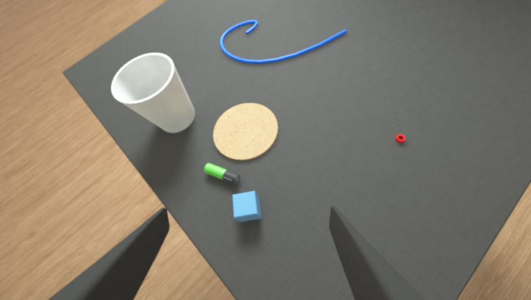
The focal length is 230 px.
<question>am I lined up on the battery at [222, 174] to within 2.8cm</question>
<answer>No.</answer>
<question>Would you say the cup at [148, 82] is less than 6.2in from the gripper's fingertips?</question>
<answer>No.</answer>
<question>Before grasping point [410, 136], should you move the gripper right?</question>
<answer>Yes.</answer>
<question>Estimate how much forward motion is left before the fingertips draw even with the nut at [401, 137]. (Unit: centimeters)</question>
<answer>Approximately 17.6cm.</answer>
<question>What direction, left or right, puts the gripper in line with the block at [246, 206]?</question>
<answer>Left.</answer>
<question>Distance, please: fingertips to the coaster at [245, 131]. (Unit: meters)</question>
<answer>Approximately 0.221m.</answer>
